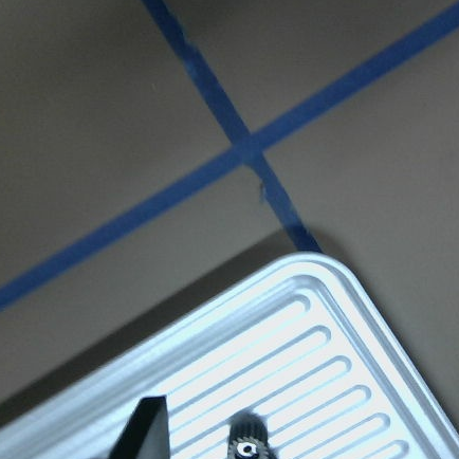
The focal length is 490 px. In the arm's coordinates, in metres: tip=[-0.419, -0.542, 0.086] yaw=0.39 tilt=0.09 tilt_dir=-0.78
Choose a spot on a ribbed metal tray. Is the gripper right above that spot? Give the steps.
Ribbed metal tray: pixel (293, 346)
Going straight down, the gripper lands at: (296, 309)
Error right in the picture: about -0.002 m
Error up in the picture: about -0.020 m
Picture right, in the arm's axes = (cos(yaw), sin(yaw)) = (cos(0.39), sin(0.39)) = (0.925, 0.380)
Picture up, in the arm's axes = (-sin(yaw), cos(yaw)) = (-0.380, 0.925)
Move = error right * picture right + error up * picture up = -0.002 * (0.925, 0.380) + (-0.020) * (-0.380, 0.925) = (0.006, -0.019) m
Target = tip + move = (-0.419, -0.542) + (0.006, -0.019) = (-0.413, -0.561) m
Length of the move = sqrt(0.006^2 + (-0.019)^2) = 0.01992 m
Lined up (within 0.02 m)? 0.01992 < 0.02, so yes
